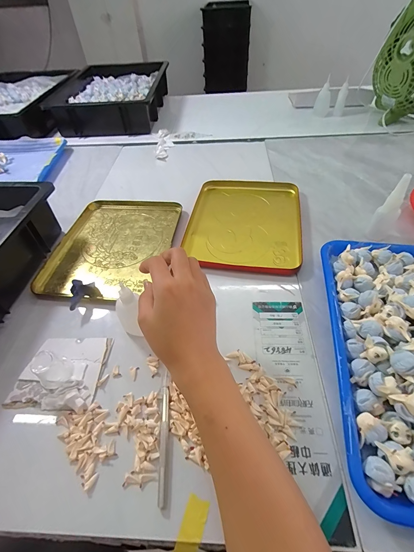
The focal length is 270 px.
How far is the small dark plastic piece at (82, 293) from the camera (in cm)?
40.6
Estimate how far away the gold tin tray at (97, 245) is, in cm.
48.9
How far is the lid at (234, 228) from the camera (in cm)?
50.4
